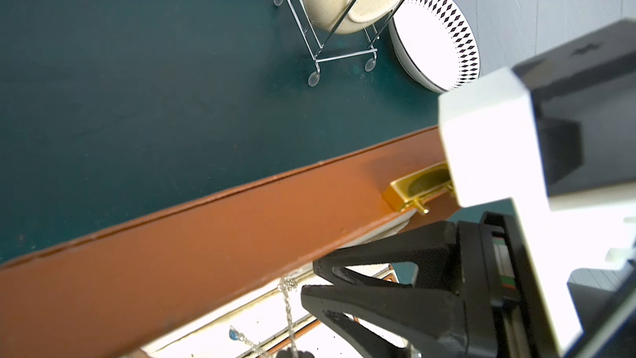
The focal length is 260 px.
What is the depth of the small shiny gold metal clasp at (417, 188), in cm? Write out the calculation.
True span ≈ 1.4 cm
Endpoints: (412, 173), (427, 212)
Apparent span = √((427 − 412)² + (212 − 173)²) = 42 px
Depth = focal length × true span ÷ apparent span = 260 × 1.4 ÷ 42 = 8.7 cm
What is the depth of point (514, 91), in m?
0.068
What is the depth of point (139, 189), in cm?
25.0
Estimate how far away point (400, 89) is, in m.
0.430
